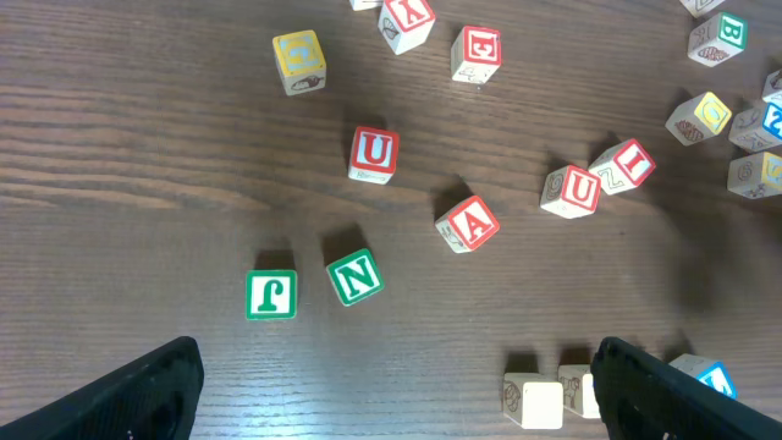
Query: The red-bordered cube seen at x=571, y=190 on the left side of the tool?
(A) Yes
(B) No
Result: (B) No
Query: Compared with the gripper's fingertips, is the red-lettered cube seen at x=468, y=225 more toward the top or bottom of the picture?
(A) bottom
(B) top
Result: (B) top
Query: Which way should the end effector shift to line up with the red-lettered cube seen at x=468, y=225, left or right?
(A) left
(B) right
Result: (B) right
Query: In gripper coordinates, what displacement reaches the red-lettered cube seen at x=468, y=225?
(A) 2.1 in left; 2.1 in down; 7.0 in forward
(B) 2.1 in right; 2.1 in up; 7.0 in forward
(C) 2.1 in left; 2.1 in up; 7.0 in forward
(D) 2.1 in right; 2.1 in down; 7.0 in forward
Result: (D) 2.1 in right; 2.1 in down; 7.0 in forward
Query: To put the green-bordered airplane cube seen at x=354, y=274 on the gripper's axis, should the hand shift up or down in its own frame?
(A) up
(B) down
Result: (B) down
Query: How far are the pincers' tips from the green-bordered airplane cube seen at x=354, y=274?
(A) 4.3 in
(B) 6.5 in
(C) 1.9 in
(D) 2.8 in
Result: (B) 6.5 in
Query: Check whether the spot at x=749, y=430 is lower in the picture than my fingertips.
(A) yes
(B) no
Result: (A) yes
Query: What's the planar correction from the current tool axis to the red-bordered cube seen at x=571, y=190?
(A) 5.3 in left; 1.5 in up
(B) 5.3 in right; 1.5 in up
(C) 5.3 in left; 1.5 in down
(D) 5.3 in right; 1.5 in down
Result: (D) 5.3 in right; 1.5 in down
